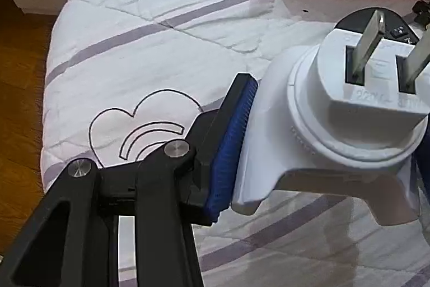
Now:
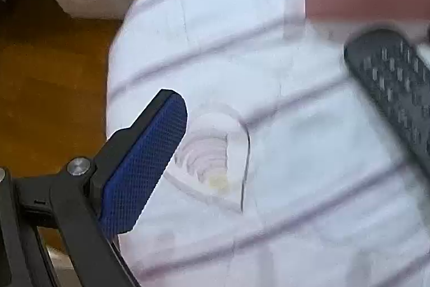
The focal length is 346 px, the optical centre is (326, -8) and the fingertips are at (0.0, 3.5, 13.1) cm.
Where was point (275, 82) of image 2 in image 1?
[240, 61]
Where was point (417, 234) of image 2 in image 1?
[418, 241]
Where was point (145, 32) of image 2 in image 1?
[92, 3]
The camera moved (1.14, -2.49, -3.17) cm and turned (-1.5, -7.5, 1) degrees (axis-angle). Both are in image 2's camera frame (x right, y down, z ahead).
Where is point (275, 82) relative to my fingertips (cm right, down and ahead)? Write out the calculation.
Match in image 1: (240, 61)
Lens distortion: small
With the camera's turn undone = (240, 61) rotated by (1.5, 7.5, -1) degrees = (288, 51)
Shift in y = 51 - 82 = -31 px
Pixels from centre = 51 - (-8) = 59 px
Depth = (focal length * move down - pixels from centre * move ahead) / shift = (346 * (-2.49) - 59 * (-3.17)) / (-31) = (-861.54 - (-187.03)) / (-31) = -674.51 / (-31) = 21.8 cm
Right of the camera ≈ -3.3 cm
Down from the camera ≈ 5.9 cm
Offset = (right, down, depth) - fingertips = (-3.3, 5.9, 21.8) - (0.0, 3.5, 13.1) = (-3.3, 2.4, 8.7) cm
Between the fingers? no
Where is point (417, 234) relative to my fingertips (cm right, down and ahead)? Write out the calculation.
Match in image 1: (418, 241)
Lens distortion: large, but it has little effect on this depth
With the camera's turn undone = (418, 241) rotated by (1.5, 7.5, -1) degrees = (471, 236)
Shift in x = 471 - 417 = 54 px
Pixels from centre = 471 - 326 = 145 px
Depth = (focal length * move right - pixels from centre * move ahead) / shift = (346 * 1.14 - 145 * (-3.17)) / 54 = (394.44 - (-459.65)) / 54 = 854.09 / 54 = 15.8 cm
Right of the camera ≈ 5.3 cm
Down from the camera ≈ 13.9 cm
Offset = (right, down, depth) - fingertips = (5.3, 13.9, 15.8) - (0.0, 3.5, 13.1) = (5.3, 10.4, 2.7) cm
Between the fingers? no
